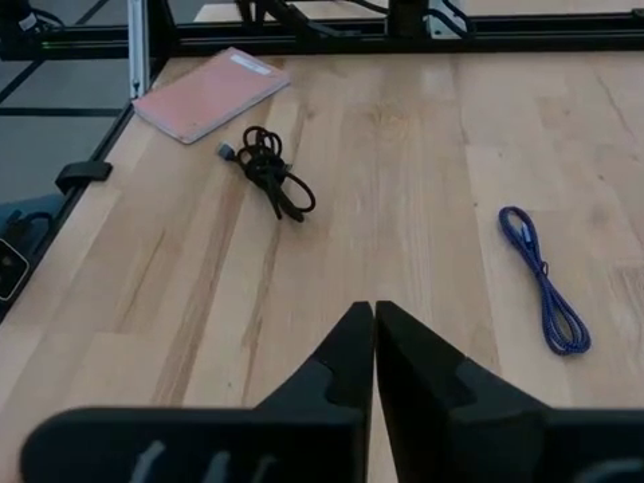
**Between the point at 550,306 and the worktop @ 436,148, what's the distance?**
21.6 cm.

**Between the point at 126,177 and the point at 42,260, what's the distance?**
12.6 cm.

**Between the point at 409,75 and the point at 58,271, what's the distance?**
47.6 cm.

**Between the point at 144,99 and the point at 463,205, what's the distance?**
42.9 cm.

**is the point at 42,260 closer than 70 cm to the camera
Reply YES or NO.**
YES.

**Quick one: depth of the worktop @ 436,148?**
48.2 cm.

